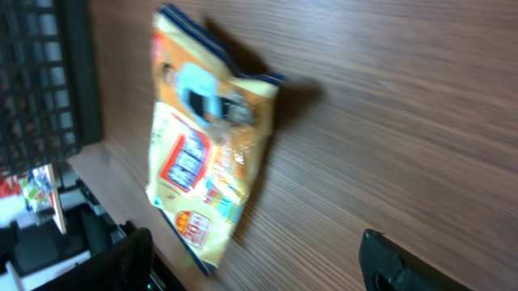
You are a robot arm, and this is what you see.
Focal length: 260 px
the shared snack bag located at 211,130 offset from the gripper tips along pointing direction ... 108 mm.
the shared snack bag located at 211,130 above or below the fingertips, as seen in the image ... Above.
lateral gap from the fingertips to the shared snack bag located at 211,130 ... 34 mm to the left.
